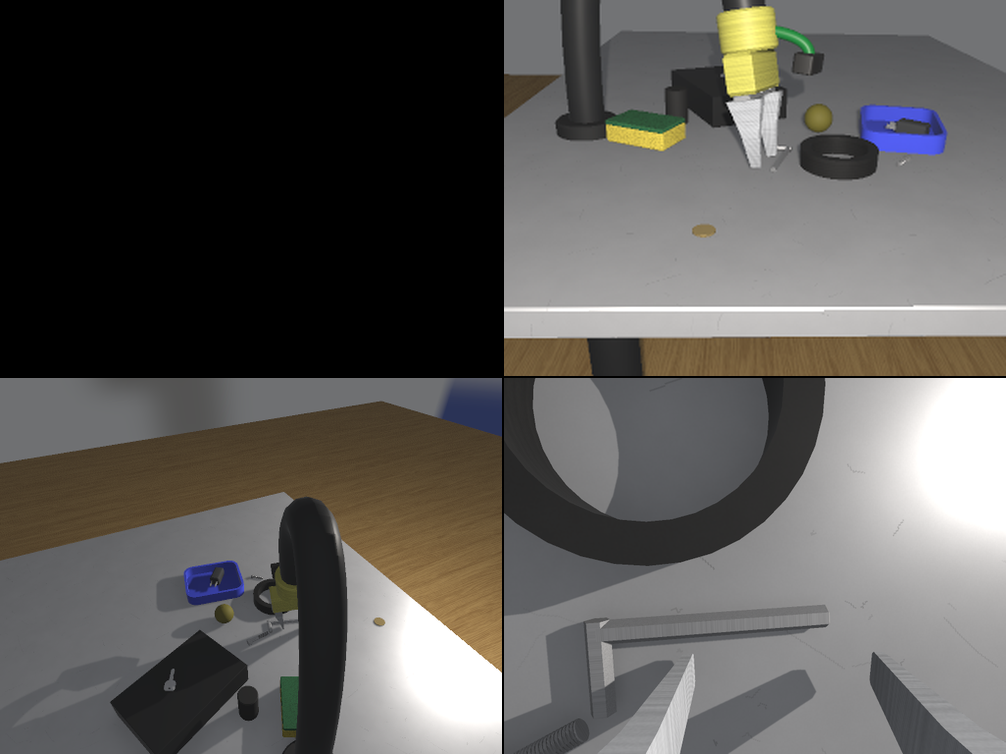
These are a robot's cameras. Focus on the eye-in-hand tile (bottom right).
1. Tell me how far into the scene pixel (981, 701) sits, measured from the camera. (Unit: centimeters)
13.2 cm
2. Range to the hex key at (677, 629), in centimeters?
10.7 cm
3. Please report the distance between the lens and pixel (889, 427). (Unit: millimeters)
120 mm
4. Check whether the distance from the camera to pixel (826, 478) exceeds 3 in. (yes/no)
yes
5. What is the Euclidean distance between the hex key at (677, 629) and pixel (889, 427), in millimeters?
104 mm
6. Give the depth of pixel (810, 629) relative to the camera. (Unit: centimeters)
12.1 cm
